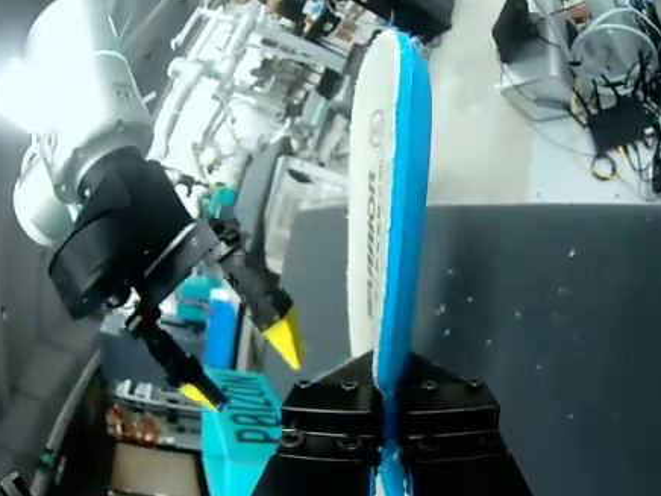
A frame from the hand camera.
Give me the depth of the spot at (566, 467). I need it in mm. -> ~139 mm
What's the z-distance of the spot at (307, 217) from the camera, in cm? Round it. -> ~73 cm
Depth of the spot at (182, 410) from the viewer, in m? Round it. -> ~3.14 m
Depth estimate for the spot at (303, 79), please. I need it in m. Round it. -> ~3.67 m
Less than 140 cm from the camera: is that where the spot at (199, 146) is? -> no
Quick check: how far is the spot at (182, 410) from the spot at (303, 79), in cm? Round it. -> ~425 cm
